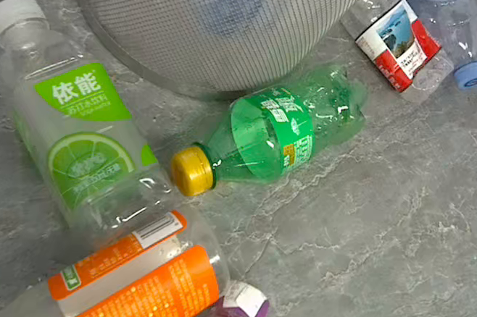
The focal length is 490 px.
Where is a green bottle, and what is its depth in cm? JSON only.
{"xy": [284, 121], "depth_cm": 34.1}
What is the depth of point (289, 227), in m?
0.376
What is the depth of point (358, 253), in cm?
39.1
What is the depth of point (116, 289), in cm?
25.3
